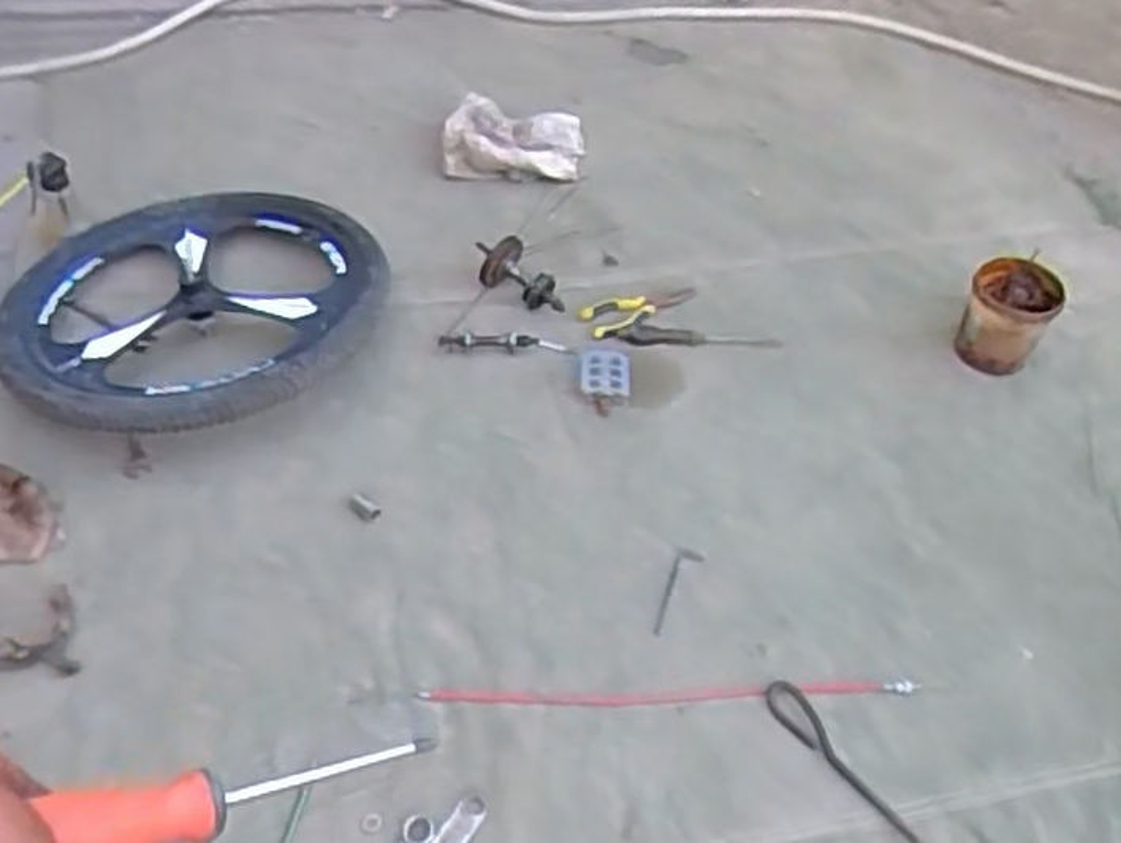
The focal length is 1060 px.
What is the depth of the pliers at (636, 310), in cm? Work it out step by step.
Opposite edges: (592, 326), (695, 289)
Real span parallel to the image plane ≈ 16.4 cm
Apparent span = sqrt((695 - 592)^2 + (326 - 289)^2) = 109 px
Depth = focal length * real span / apparent span = 1060 * 16.4 / 109 = 159.5 cm
